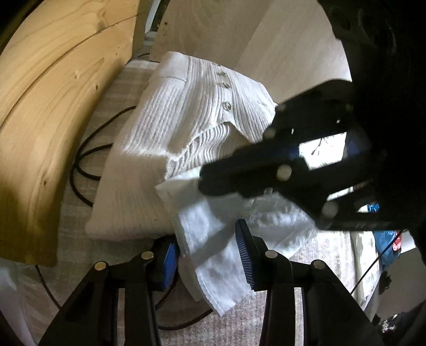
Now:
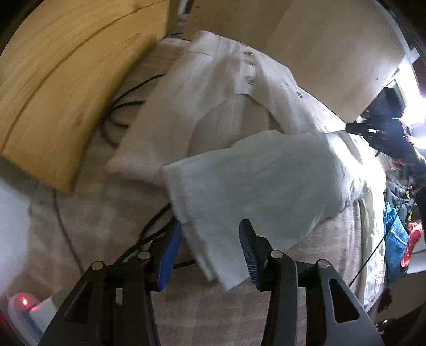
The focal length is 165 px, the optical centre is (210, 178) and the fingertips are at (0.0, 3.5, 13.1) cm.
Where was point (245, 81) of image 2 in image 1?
[221, 109]
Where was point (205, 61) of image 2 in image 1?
[177, 87]
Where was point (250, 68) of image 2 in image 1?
[225, 92]
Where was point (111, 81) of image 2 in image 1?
[76, 121]
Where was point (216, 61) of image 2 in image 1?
[188, 86]
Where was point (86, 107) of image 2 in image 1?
[50, 161]
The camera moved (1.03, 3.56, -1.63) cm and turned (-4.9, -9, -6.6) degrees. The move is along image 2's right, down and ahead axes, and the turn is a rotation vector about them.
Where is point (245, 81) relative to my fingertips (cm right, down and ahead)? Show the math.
In image 1: (221, 109)
Lens distortion: too large to triangulate
Depth by eye ≈ 17.3 cm
Right of the camera ≈ 4.2 cm
Down from the camera ≈ -11.7 cm
Offset = (right, down, depth) - fingertips = (4.2, -11.7, 17.3) - (0.0, 3.5, 13.1) = (4.2, -15.2, 4.2) cm
Is that point where the fingertips would close? no
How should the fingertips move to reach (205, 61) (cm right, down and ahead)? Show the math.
In image 1: (177, 87)
Lens distortion: too large to triangulate
Depth by eye ≈ 16.6 cm
Right of the camera ≈ -0.6 cm
Down from the camera ≈ -14.4 cm
Offset = (right, down, depth) - fingertips = (-0.6, -14.4, 16.6) - (0.0, 3.5, 13.1) = (-0.6, -17.9, 3.5) cm
Is that point where the fingertips would close? no
